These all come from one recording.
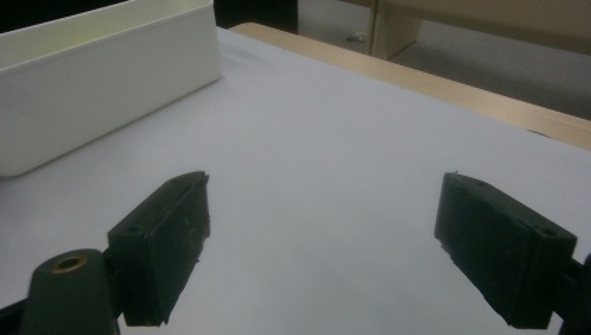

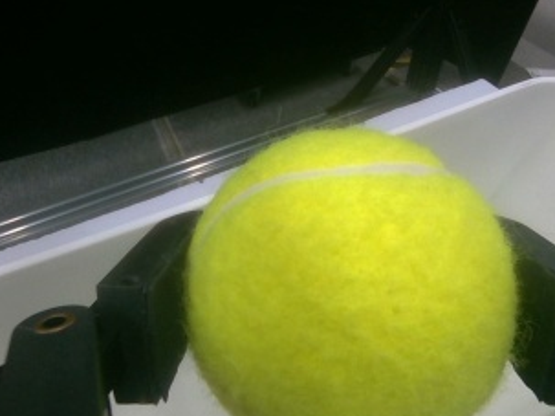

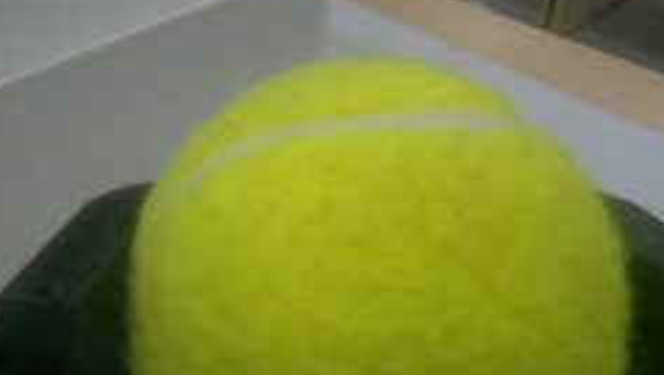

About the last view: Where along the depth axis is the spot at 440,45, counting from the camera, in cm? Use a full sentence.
The estimated depth of the spot at 440,45 from the camera is 40.9 cm.
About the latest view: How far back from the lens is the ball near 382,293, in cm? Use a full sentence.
The range from the camera to the ball near 382,293 is 6.0 cm.
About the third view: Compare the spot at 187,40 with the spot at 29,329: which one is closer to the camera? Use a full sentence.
The spot at 187,40 and the spot at 29,329 differ in depth, and the closer of them is the spot at 29,329.
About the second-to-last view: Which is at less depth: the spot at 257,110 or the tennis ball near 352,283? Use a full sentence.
Of the spot at 257,110 and the tennis ball near 352,283, the lower depth value goes to the tennis ball near 352,283.
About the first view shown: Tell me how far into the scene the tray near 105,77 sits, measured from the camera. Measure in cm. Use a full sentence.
The estimated depth of the tray near 105,77 from the camera is 29.9 cm.
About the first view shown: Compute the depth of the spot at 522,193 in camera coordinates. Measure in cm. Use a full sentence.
The spot at 522,193 has a depth from the camera of 25.7 cm.
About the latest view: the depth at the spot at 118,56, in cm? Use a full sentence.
The distance from the camera to the spot at 118,56 is 22.7 cm.
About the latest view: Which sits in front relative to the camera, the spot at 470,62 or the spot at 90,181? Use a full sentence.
Of the spot at 90,181 and the spot at 470,62, the one nearer the lens is the spot at 90,181.
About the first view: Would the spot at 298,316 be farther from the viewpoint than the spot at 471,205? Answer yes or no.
yes
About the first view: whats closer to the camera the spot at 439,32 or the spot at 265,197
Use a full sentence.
Between the spot at 439,32 and the spot at 265,197, the one more in the foreground is the spot at 265,197.
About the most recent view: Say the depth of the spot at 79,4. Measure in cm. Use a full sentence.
The spot at 79,4 lies at roughly 29.5 cm from the camera.
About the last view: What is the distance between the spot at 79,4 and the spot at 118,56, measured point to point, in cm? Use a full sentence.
Measured point to point, the spot at 79,4 and the spot at 118,56 are 9.2 cm apart.
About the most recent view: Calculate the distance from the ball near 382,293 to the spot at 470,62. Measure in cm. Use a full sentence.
Measured point to point, the ball near 382,293 and the spot at 470,62 are 35.5 cm apart.
